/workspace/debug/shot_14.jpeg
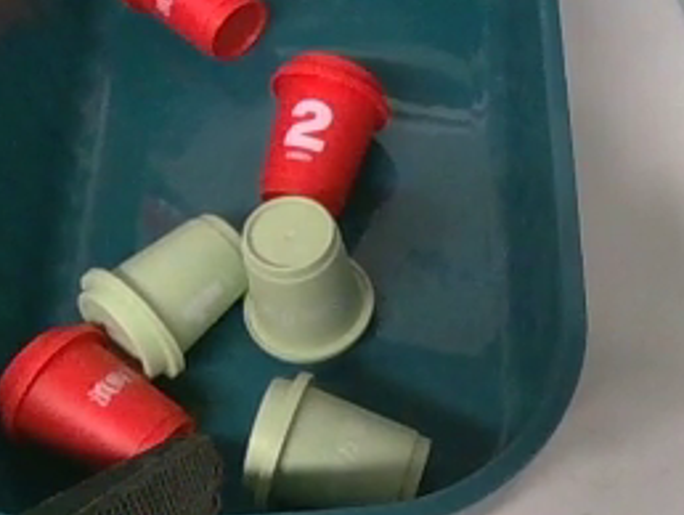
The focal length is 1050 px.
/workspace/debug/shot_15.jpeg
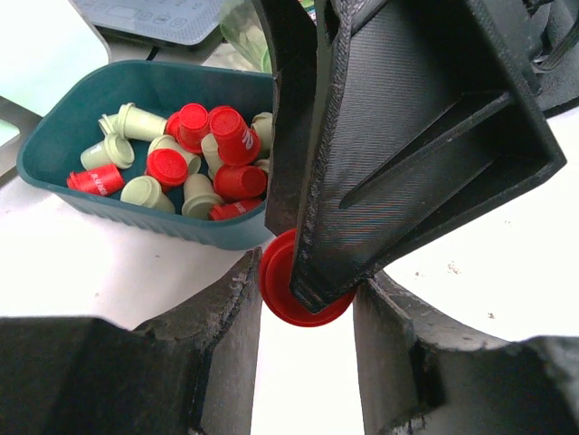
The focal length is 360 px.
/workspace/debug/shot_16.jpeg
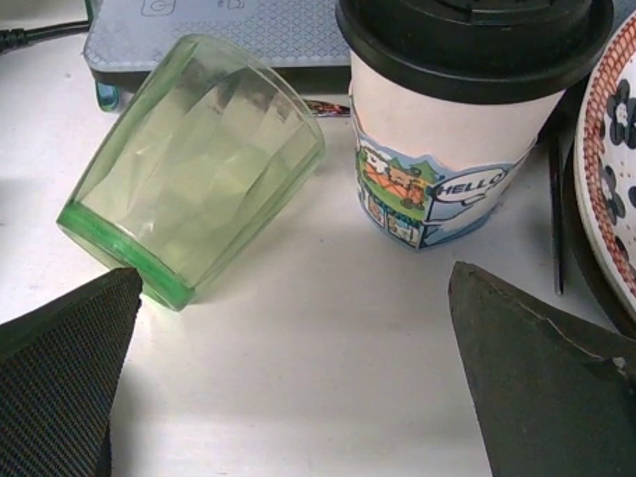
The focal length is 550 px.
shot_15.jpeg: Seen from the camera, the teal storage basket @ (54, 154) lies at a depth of 32.5cm.
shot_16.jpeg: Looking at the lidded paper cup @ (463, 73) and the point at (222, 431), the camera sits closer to the lidded paper cup @ (463, 73).
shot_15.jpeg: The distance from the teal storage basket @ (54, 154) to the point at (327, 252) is 33.0cm.
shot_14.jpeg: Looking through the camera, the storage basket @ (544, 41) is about 27.4cm away.
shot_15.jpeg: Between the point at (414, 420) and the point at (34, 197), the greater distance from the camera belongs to the point at (34, 197).
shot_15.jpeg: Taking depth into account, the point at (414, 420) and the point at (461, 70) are 7.3cm apart.
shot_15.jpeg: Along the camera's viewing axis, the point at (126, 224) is 32.9cm out.
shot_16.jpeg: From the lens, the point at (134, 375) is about 22.1cm away.
